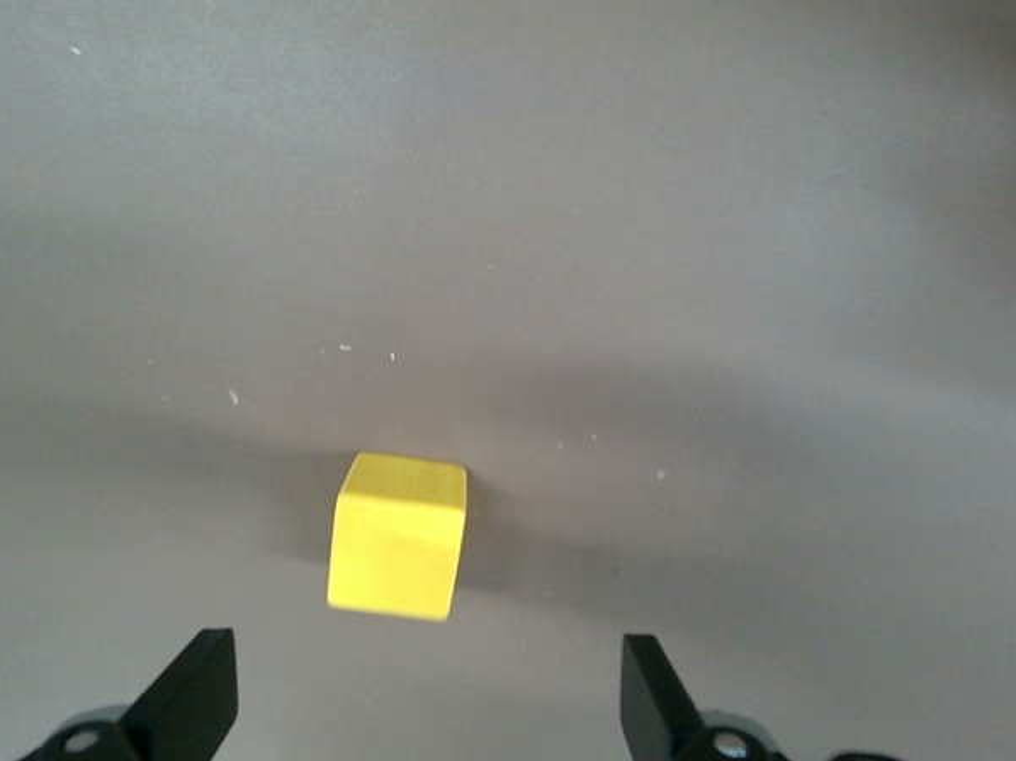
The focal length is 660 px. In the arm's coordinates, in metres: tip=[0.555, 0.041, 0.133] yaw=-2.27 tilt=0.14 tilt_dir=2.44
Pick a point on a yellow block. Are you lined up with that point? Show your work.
Yellow block: pixel (400, 510)
Where the gripper would land: (447, 504)
Error right in the image ≈ -0.017 m
Error up in the image ≈ 0.000 m
Image right, in the arm's axes = (cos(yaw), sin(yaw)) = (cos(-2.27), sin(-2.27)) = (-0.644, -0.765)
Image up, in the arm's axes = (-sin(yaw), cos(yaw)) = (0.765, -0.644)
Move = error right * image right + error up * image up = -0.017 * (-0.644, -0.765) + 0.000 * (0.765, -0.644) = (0.011, 0.013) m
New position = tip + move = (0.555, 0.041) + (0.011, 0.013) = (0.566, 0.054) m
Distance to move = sqrt(0.011^2 + 0.013^2) = 0.017 m
Lined up (within 0.02 m)? 0.017 < 0.02, so yes
